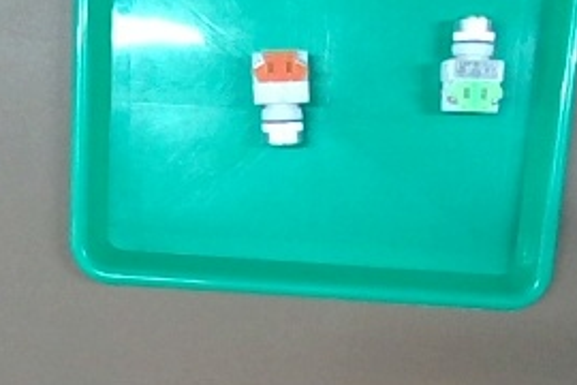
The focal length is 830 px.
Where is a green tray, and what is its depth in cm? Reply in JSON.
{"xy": [409, 199], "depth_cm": 59.7}
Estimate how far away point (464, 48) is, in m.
0.550
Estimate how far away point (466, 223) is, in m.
0.601
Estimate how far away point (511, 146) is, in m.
0.590
